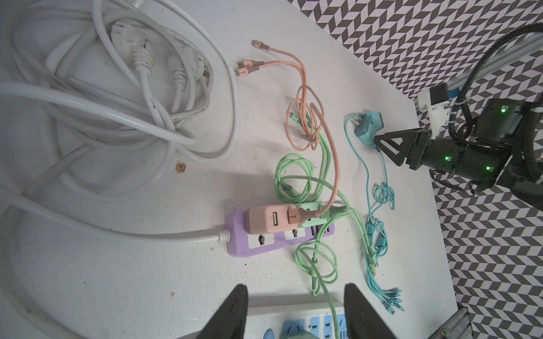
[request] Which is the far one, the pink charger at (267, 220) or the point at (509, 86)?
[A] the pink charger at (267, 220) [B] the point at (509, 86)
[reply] B
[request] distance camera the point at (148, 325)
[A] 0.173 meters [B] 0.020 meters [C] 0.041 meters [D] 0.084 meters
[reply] A
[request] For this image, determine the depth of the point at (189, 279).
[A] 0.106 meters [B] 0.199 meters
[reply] B
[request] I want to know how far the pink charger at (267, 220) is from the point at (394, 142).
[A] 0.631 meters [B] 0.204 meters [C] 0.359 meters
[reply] C
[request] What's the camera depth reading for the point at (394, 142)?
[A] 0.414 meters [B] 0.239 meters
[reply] A
